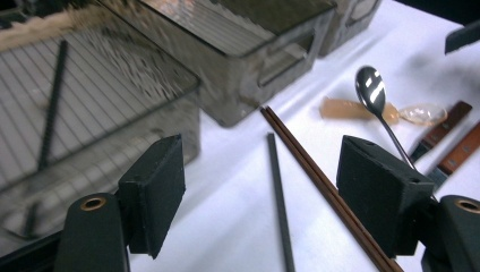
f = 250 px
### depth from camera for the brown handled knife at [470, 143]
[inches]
Estimated at 9.1 inches.

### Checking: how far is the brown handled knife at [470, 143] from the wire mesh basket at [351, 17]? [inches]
Around 7.3 inches, point to point.

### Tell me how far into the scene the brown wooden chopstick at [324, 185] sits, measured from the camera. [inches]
The depth is 7.9 inches.

